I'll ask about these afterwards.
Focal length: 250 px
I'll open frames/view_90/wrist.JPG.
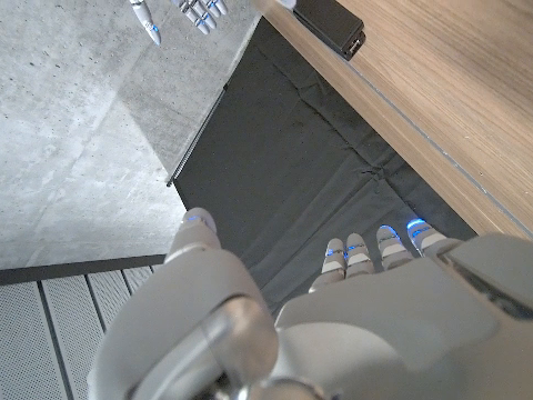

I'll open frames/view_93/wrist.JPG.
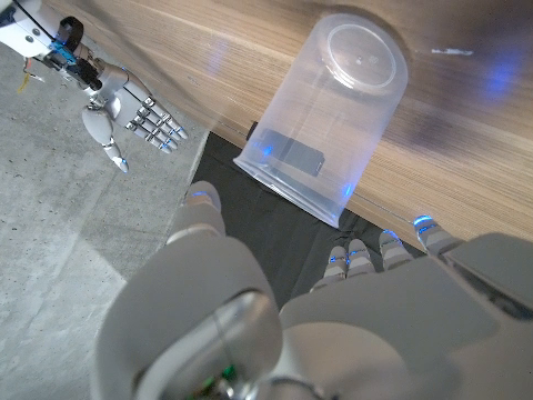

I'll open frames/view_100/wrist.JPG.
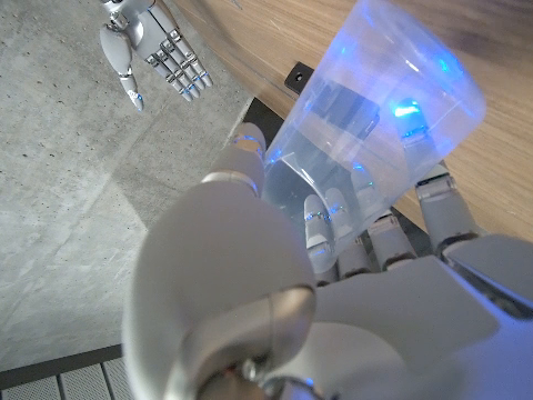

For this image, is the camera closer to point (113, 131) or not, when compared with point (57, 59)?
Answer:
no
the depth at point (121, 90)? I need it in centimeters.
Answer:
82.2
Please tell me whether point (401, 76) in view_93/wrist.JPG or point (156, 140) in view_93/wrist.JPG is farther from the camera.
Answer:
point (156, 140) in view_93/wrist.JPG
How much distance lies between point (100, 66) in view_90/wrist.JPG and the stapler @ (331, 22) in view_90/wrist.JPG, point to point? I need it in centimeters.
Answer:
85.7
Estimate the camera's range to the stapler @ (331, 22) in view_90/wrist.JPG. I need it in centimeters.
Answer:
32.3
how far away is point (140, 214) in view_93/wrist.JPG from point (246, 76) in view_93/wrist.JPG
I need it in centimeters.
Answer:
96.0
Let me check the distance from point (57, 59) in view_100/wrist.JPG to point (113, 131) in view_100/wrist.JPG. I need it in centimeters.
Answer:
21.0
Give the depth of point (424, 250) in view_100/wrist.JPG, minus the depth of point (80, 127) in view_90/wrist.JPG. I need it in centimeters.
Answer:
-35.7
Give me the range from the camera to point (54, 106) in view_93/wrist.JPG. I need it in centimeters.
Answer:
75.1
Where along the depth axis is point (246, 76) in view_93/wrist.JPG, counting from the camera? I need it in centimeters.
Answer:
30.3
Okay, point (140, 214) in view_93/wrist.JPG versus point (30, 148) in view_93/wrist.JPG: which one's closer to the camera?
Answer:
point (30, 148) in view_93/wrist.JPG
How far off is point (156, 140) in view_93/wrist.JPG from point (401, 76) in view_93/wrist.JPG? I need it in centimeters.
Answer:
55.0
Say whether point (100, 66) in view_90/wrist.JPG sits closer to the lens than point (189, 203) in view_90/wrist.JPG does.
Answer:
yes
